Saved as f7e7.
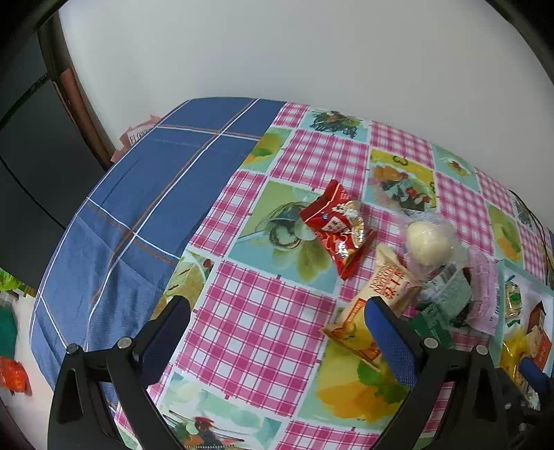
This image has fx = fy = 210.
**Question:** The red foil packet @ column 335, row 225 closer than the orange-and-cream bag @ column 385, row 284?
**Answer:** No

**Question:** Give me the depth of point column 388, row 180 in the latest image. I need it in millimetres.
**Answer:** 255 mm

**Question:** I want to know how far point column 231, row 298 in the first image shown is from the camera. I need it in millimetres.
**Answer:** 196 mm

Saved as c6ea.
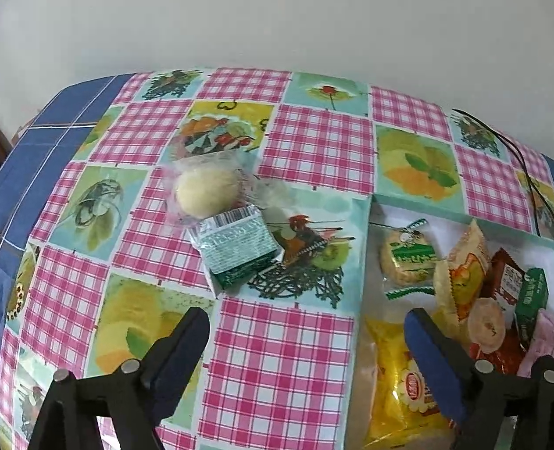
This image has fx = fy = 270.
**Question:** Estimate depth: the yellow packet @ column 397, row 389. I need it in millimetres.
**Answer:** 139 mm

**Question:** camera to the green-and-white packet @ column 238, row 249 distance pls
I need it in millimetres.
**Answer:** 208 mm

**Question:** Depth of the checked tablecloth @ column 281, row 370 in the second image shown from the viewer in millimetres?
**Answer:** 186 mm

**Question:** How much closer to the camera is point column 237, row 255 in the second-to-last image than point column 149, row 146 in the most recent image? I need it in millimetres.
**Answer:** 81 mm

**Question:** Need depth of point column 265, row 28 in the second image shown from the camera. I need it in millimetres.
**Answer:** 327 mm

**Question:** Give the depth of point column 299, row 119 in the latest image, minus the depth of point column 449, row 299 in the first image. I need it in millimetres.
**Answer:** 158 mm

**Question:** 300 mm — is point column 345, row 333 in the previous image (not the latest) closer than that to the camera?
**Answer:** Yes

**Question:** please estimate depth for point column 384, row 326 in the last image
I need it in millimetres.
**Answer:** 172 mm

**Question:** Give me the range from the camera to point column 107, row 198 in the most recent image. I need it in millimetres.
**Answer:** 266 mm

